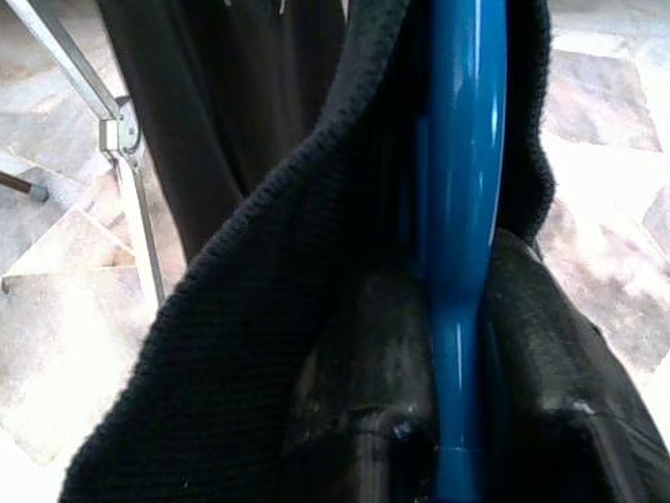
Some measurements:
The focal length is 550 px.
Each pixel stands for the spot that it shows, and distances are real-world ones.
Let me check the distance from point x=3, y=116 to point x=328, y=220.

Approx. 52.8in

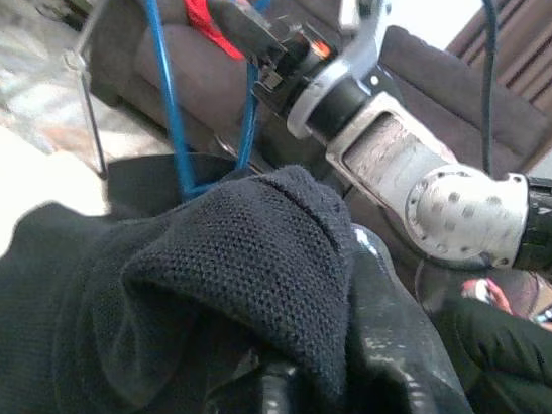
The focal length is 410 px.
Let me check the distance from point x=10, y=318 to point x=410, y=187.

Approx. 8.4in

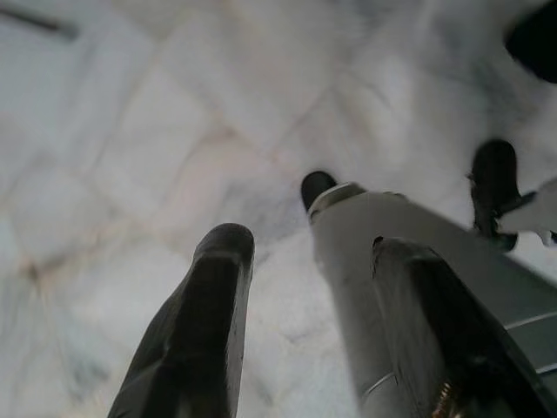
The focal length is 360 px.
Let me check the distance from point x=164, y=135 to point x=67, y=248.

Approx. 12.0in

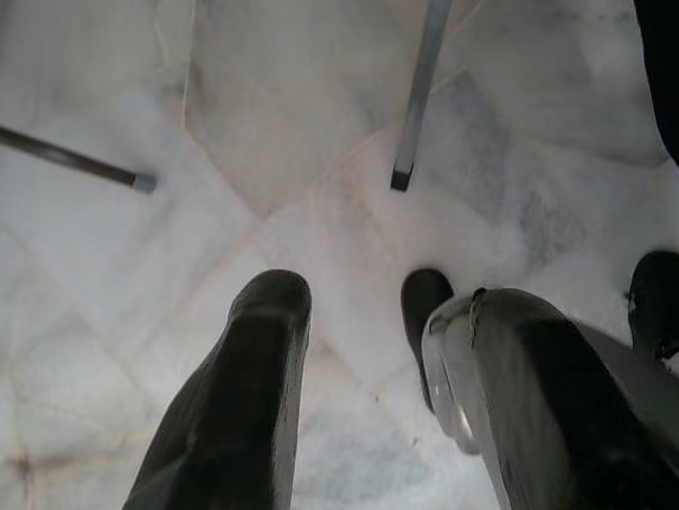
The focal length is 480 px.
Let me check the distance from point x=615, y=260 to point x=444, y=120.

Approx. 11.4in

